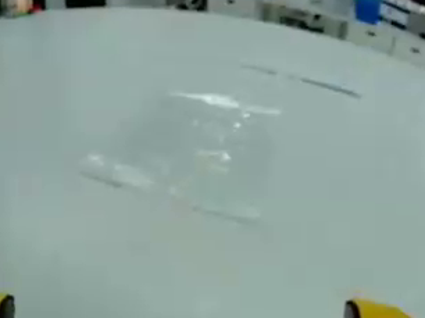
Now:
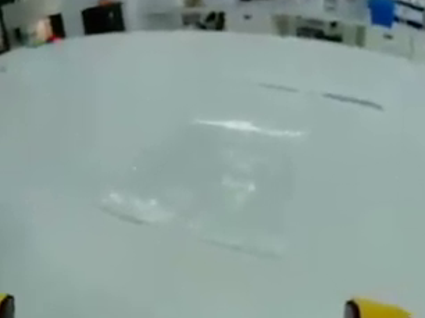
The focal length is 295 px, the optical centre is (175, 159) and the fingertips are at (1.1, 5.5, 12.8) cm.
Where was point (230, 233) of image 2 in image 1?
[210, 201]
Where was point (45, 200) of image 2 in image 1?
[24, 163]
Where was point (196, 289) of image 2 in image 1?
[176, 254]
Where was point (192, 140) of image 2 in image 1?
[173, 112]
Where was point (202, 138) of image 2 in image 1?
[182, 110]
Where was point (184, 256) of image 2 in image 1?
[163, 221]
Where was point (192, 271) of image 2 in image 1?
[172, 236]
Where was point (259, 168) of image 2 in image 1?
[239, 143]
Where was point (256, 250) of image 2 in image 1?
[235, 221]
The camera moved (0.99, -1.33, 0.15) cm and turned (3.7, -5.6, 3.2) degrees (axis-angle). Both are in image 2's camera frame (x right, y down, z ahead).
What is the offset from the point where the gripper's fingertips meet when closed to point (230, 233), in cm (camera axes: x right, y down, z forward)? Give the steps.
Same point in image 1: (210, 201)
Lens distortion: too large to triangulate
Estimated depth ≈ 24.0 cm
Right of the camera ≈ 4.6 cm
Down from the camera ≈ 6.2 cm
Offset = (right, down, depth) - fingertips = (4.6, 6.2, 24.0) - (1.1, 5.5, 12.8) = (3.5, 0.7, 11.2) cm
Between the fingers? no
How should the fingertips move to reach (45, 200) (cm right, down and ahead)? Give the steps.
Same point in image 1: (24, 163)
Lens distortion: too large to triangulate
Estimated depth ≈ 29.6 cm
Right of the camera ≈ -14.2 cm
Down from the camera ≈ 4.5 cm
Offset = (right, down, depth) - fingertips = (-14.2, 4.5, 29.6) - (1.1, 5.5, 12.8) = (-15.3, -1.0, 16.8) cm
Between the fingers? no
